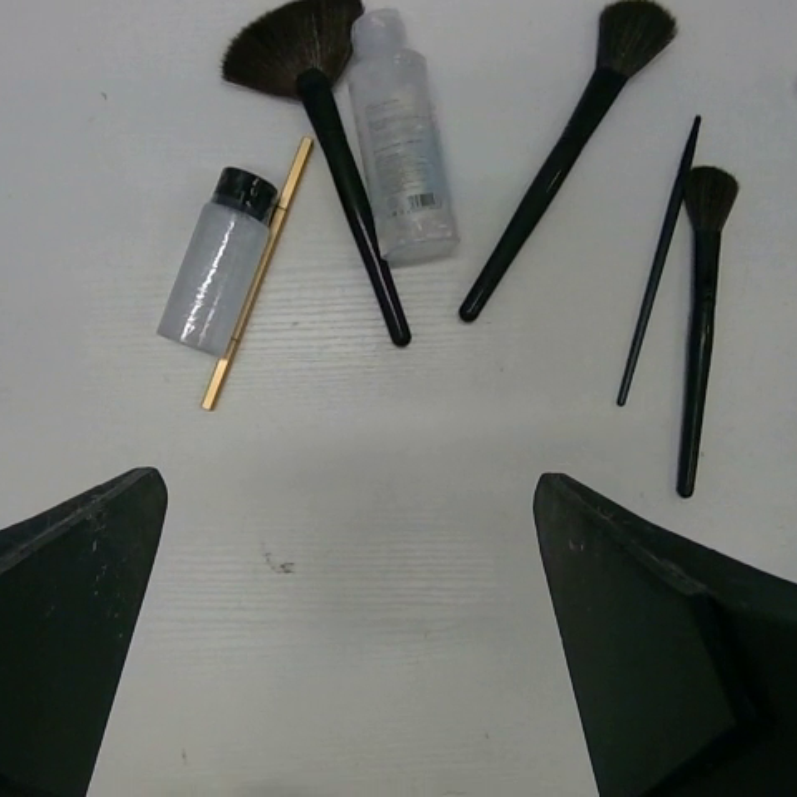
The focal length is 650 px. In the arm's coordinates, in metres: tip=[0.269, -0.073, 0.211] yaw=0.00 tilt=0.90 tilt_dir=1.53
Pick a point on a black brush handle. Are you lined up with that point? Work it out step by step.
Black brush handle: at (316, 87)
Spot straight below the gripper: (348, 447)
Gap right in the picture ≈ -0.017 m
Gap up in the picture ≈ 0.185 m
Picture right, in the arm's axes = (cos(yaw), sin(yaw)) = (cos(0.00), sin(0.00)) = (1.000, 0.000)
Picture up, in the arm's axes = (-sin(yaw), cos(yaw)) = (0.000, 1.000)
Move = gap right × picture right + gap up × picture up = -0.017 × (1.000, 0.000) + 0.185 × (0.000, 1.000) = (-0.017, 0.185) m
Target = tip + move = (0.269, -0.073) + (-0.017, 0.185) = (0.252, 0.112) m
Distance to move = √((-0.017)² + 0.185²) = 0.186 m
Lined up (within 0.02 m)? 0.186 ≥ 0.02, so no
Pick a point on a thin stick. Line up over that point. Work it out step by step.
Thin stick: at (286, 200)
Spot straight below the gripper: (348, 447)
Gap right in the picture ≈ -0.032 m
Gap up in the picture ≈ 0.129 m
Picture right, in the arm's axes = (cos(yaw), sin(yaw)) = (cos(0.00), sin(0.00)) = (1.000, 0.000)
Picture up, in the arm's axes = (-sin(yaw), cos(yaw)) = (0.000, 1.000)
Move = gap right × picture right + gap up × picture up = -0.032 × (1.000, 0.000) + 0.129 × (0.000, 1.000) = (-0.032, 0.129) m
Target = tip + move = (0.269, -0.073) + (-0.032, 0.129) = (0.237, 0.056) m
Distance to move = √((-0.032)² + 0.129²) = 0.133 m
Lined up before moving (within 0.02 m)? 0.133 ≥ 0.02, so no
